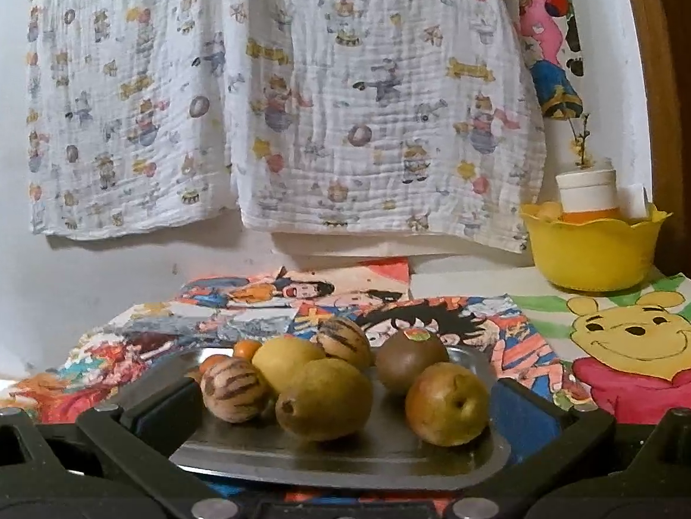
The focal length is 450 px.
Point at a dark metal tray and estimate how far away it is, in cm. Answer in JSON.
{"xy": [341, 454], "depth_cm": 26.9}
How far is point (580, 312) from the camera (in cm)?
45.6
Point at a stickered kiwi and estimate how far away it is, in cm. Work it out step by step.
Position in the image: (412, 360)
Edges: (380, 379), (437, 336)
Span in the image = sqrt((437 - 380)**2 + (379 - 336)**2) = 71 px
Actual span ~ 5.4 cm
Depth = focal length * actual span / span in the image = 450 * 5.4 / 71 = 34.2 cm
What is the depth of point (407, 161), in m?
0.631
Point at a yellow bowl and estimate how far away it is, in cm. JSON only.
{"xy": [594, 245], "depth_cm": 45.7}
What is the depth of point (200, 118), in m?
0.652
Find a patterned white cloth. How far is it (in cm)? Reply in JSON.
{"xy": [276, 61], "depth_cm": 60.9}
